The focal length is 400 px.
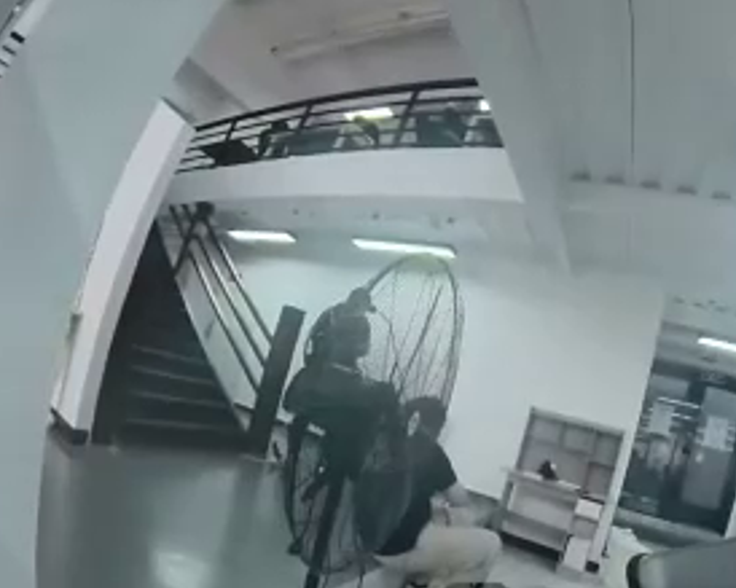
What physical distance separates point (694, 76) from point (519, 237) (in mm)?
2186

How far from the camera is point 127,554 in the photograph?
5.168ft

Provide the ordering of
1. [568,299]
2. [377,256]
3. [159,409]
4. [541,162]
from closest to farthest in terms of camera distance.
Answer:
[541,162] → [159,409] → [568,299] → [377,256]

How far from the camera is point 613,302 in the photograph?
10.669ft

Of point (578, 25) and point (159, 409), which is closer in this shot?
point (578, 25)

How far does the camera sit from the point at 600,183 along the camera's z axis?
2596mm

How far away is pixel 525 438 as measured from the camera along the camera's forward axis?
3.206 m

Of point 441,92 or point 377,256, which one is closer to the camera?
point 441,92

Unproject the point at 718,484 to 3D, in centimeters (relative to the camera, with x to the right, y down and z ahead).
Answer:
(430.5, 225.1, 344.3)

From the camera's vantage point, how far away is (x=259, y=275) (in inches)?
207.13

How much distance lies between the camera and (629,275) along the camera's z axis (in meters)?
3.262

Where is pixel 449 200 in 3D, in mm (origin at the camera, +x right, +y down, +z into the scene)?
(608, -737, 3116)

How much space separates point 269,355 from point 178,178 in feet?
10.821

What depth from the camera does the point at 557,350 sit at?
3.349 meters

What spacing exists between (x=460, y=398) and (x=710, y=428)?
3.460 metres

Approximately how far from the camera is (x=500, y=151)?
9.627ft

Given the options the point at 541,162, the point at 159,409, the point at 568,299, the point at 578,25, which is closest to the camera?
the point at 578,25

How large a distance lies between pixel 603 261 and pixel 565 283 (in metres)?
0.420

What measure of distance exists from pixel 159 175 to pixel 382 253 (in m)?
2.431

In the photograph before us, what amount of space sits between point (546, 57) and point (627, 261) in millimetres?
2188

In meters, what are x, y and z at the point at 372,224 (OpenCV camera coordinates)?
(0.035, -0.762, 4.535)

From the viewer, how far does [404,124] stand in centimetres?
395.8

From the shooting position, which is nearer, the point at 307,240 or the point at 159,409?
the point at 159,409
